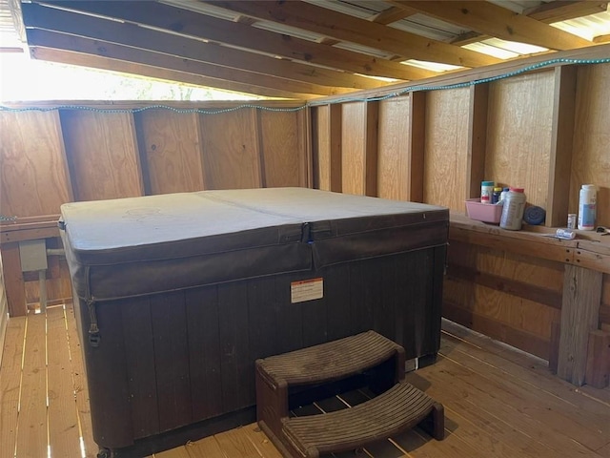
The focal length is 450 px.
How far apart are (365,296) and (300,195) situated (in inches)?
49.6

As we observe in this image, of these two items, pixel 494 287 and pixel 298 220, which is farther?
pixel 494 287

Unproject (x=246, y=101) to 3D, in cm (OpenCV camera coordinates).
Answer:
(-59, -128, 452)

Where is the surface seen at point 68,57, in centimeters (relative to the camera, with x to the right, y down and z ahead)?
(-200, -145, 381)

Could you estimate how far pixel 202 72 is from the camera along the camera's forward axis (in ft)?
13.0

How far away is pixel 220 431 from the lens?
2.08 m

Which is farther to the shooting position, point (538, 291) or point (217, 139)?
point (217, 139)

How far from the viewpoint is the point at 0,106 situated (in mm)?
3547

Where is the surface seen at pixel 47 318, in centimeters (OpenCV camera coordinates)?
(-208, 72, 362)

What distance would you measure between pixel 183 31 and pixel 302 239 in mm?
1670

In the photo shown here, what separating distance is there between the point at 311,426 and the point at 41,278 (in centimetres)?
301

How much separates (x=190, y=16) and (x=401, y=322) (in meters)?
2.25

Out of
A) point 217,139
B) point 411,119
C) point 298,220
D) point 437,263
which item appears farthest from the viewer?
point 217,139

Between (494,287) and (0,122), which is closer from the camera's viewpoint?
(494,287)

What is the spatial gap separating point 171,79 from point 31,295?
2.30 meters

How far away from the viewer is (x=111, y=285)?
67.2 inches

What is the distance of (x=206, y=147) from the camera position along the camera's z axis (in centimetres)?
447

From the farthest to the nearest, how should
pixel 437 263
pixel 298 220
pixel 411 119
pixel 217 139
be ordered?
pixel 217 139, pixel 411 119, pixel 437 263, pixel 298 220

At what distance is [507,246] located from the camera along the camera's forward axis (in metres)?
2.69

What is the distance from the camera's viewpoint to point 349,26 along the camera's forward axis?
8.86ft

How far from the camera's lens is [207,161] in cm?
448

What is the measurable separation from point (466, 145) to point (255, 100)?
7.56ft

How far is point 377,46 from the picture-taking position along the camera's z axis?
282cm
